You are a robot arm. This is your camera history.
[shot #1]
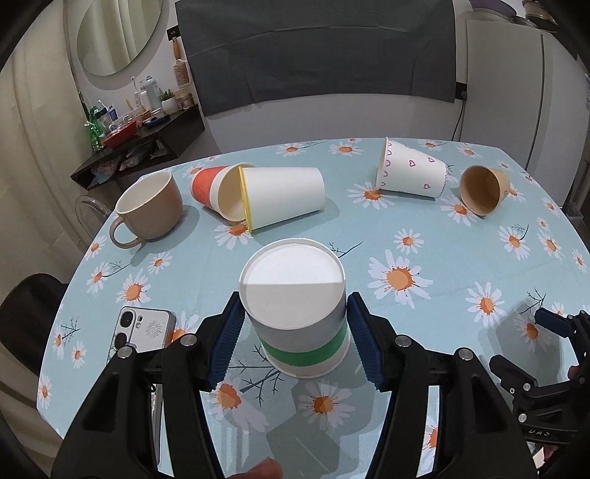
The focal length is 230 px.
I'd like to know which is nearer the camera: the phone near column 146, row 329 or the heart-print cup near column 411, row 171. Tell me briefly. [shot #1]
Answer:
Should be the phone.
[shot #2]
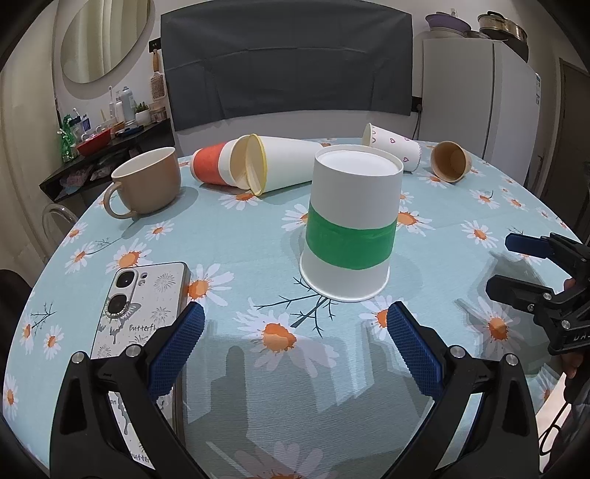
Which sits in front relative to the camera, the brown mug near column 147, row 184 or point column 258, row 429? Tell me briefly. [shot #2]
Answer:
Point column 258, row 429 is closer to the camera.
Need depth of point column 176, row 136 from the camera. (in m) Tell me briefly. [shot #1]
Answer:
I'd say 0.684 m.
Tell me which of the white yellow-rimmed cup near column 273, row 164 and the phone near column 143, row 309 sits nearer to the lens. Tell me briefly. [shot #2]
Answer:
The phone is nearer the lens.
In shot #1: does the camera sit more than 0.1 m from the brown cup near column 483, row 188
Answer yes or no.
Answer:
Yes
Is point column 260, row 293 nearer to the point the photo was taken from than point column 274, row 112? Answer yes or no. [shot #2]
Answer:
Yes
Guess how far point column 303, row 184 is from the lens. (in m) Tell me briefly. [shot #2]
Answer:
0.296 m.
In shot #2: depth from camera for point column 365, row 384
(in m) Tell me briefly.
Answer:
Roughly 0.106 m.
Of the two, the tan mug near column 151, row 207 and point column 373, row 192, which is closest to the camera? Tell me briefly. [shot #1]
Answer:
That would be the tan mug near column 151, row 207.
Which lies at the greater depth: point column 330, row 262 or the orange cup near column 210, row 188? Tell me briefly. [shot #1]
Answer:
The orange cup near column 210, row 188 is deeper.
